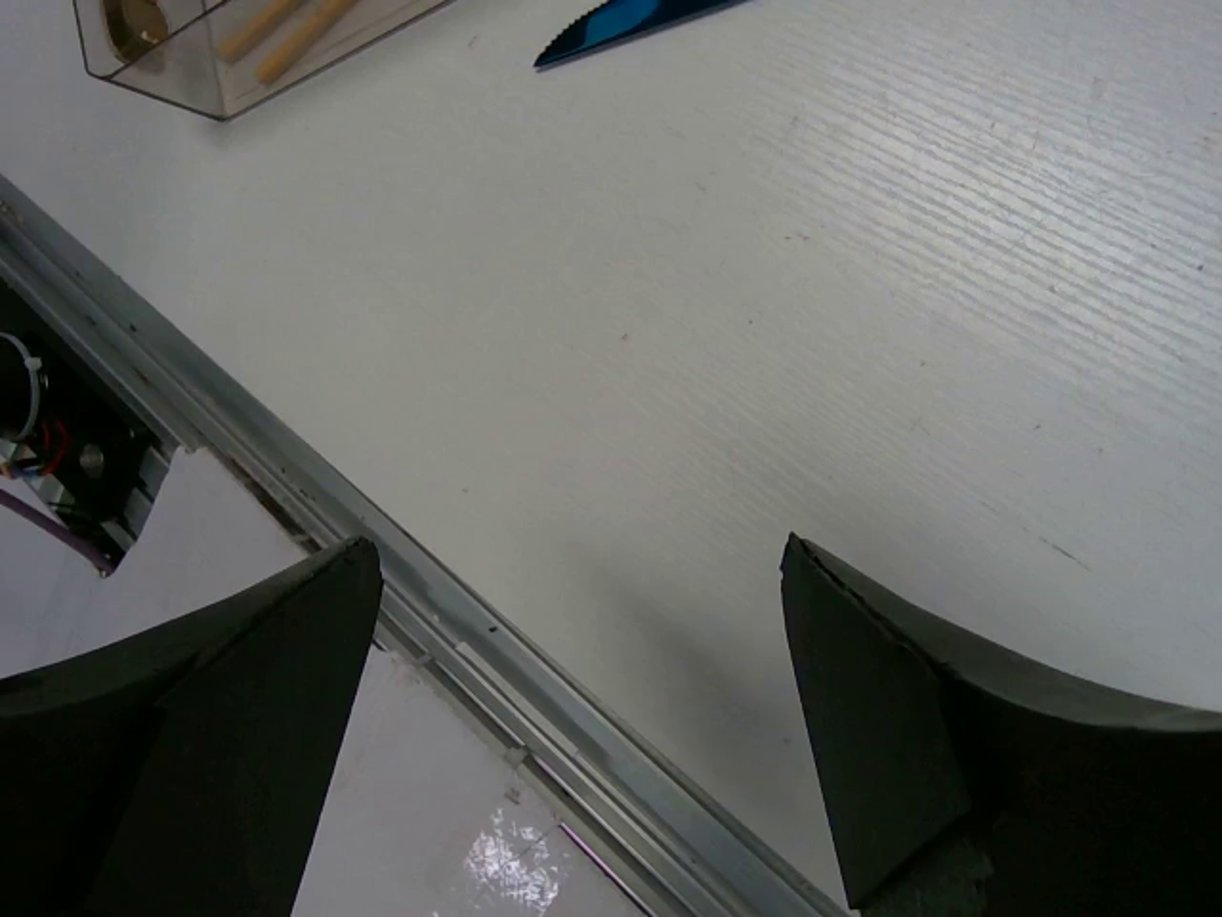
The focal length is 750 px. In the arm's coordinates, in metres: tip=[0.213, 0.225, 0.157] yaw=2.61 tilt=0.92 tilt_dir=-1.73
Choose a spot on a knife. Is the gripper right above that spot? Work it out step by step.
Knife: at (579, 42)
Going straight down, the gripper lands at: (760, 495)
Gap right in the image ≈ -0.074 m
Gap up in the image ≈ 0.177 m
Image right, in the arm's axes = (cos(yaw), sin(yaw)) = (cos(2.61), sin(2.61)) = (-0.862, 0.507)
Image up, in the arm's axes = (-sin(yaw), cos(yaw)) = (-0.507, -0.862)
Move = gap right × image right + gap up × image up = -0.074 × (-0.862, 0.507) + 0.177 × (-0.507, -0.862) = (-0.026, -0.190) m
Goal = tip + move = (0.213, 0.225) + (-0.026, -0.190) = (0.187, 0.035) m
Distance to move = √((-0.026)² + (-0.190)²) = 0.192 m
Lined up (within 0.02 m)? 0.192 ≥ 0.02, so no
